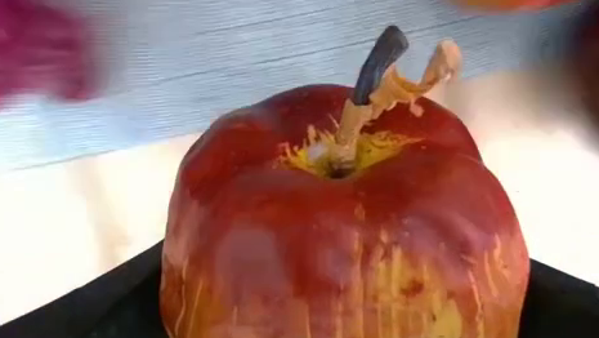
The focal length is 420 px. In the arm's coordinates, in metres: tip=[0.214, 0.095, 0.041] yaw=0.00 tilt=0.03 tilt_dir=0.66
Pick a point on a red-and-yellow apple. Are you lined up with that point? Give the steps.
Red-and-yellow apple: pixel (345, 240)
Going straight down, the gripper lands at: (332, 249)
Error right in the image ≈ -0.003 m
Error up in the image ≈ 0.024 m
Image right, in the arm's axes = (cos(yaw), sin(yaw)) = (cos(0.00), sin(0.00)) = (1.000, 0.000)
Image up, in the arm's axes = (-sin(yaw), cos(yaw)) = (0.000, 1.000)
Move = error right × image right + error up × image up = -0.003 × (1.000, 0.000) + 0.024 × (0.000, 1.000) = (-0.003, 0.024) m
New position = tip + move = (0.214, 0.095) + (-0.003, 0.024) = (0.211, 0.119) m
Distance to move = √((-0.003)² + 0.024²) = 0.024 m
Lined up (within 0.02 m)? 0.024 ≥ 0.02, so no
